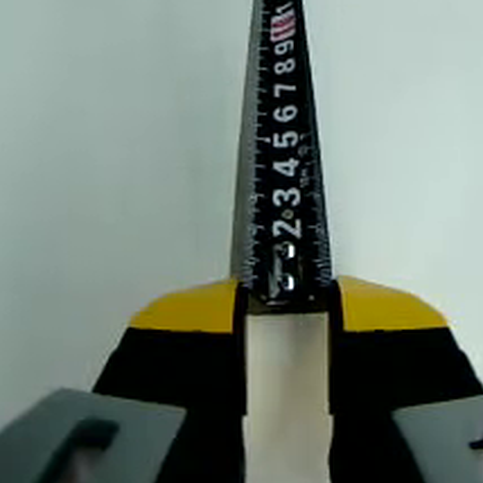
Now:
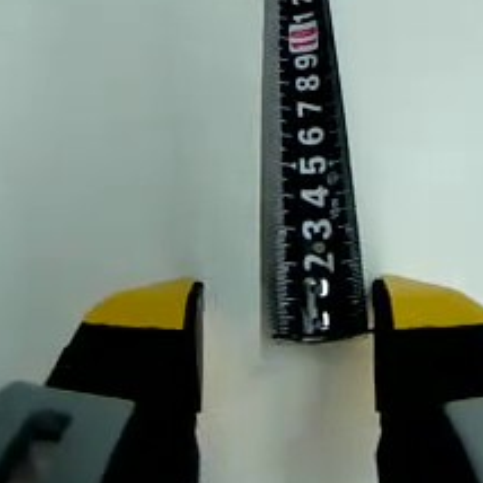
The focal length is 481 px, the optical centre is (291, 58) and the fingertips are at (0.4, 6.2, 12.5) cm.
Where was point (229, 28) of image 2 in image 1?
[216, 24]
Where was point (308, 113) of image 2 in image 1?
[284, 94]
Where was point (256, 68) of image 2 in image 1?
[240, 60]
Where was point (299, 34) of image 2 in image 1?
[279, 24]
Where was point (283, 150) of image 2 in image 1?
[257, 129]
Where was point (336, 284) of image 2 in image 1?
[303, 284]
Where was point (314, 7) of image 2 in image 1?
out of view
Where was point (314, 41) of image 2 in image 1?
[292, 28]
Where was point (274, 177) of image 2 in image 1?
[252, 163]
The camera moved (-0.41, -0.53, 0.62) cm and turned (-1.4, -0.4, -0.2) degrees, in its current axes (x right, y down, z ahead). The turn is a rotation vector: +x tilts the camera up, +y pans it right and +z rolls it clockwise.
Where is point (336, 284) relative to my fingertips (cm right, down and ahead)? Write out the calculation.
Same point in image 1: (303, 284)
Lens distortion: too large to triangulate
Depth by eye ≈ 11.7 cm
Right of the camera ≈ 1.2 cm
Down from the camera ≈ 6.0 cm
From the fingertips = (right, down, depth) − fingertips = (1.2, 6.0, 11.7) − (0.4, 6.2, 12.5) = (0.8, -0.2, -0.8) cm
Between the fingers? yes
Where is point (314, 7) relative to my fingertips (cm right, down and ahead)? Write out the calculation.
Same point in image 1: out of view, so can't triangulate
Depth by eye ≈ 18.3 cm
Right of the camera = (x − centre x) × depth / focal length = (314 − 291) × 18.3 / 481 = 0.9 cm
Down from the camera = (y − centre y) × depth / focal length = (7 − 58) × 18.3 / 481 = -1.9 cm
From the fingertips = (right, down, depth) − fingertips = (0.9, -1.9, 18.3) − (0.4, 6.2, 12.5) = (0.5, -8.1, 5.8) cm
Between the fingers? no
